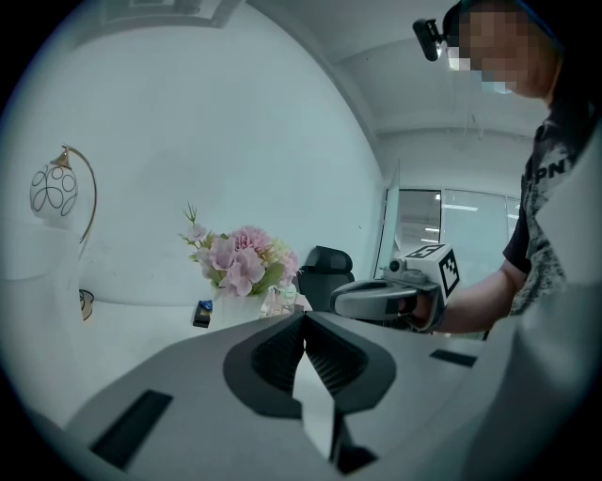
**Question:** I want to know how far the surface at (381, 332) is from the camera.
A. 13.7 centimeters B. 27.8 centimeters C. 3.4 centimeters D. 6.8 centimeters
**Answer:** D

**Question:** Depth order question: does the surface at (241, 135) come after the surface at (266, 246) going away from the camera?
A. Yes B. No
**Answer:** A

**Question:** From the camera's point of view, how much farther is the surface at (181, 256) than the surface at (359, 295)?
A. 22.4 centimeters B. 47.1 centimeters
**Answer:** A

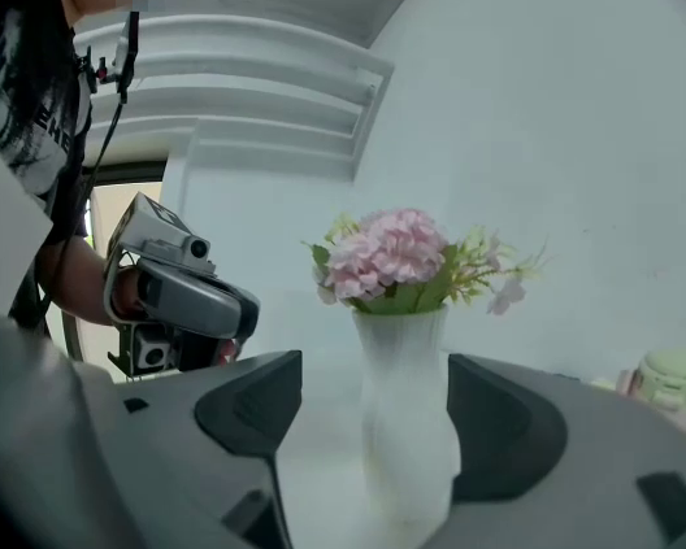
**Question:** I want to know how far the surface at (343, 178) is from the camera.
A. 61.7 centimeters B. 111.8 centimeters C. 367.2 centimeters D. 202.7 centimeters
**Answer:** B

**Question:** Depth order question: does the surface at (231, 326) come after the surface at (244, 201) going away from the camera?
A. Yes B. No
**Answer:** B

**Question:** From the camera's point of view, how much farther is the surface at (448, 218) than the surface at (530, 309)?
A. 41.0 centimeters B. 85.9 centimeters C. 9.4 centimeters D. 19.6 centimeters
**Answer:** D

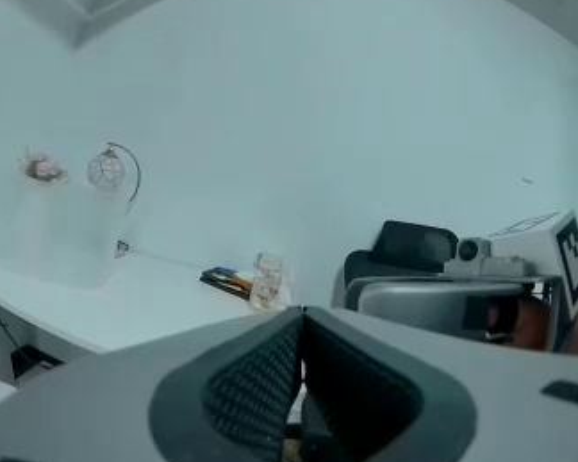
**Question:** I want to know how far the surface at (400, 189) is from the camera.
A. 104.7 centimeters B. 167.8 centimeters
**Answer:** A

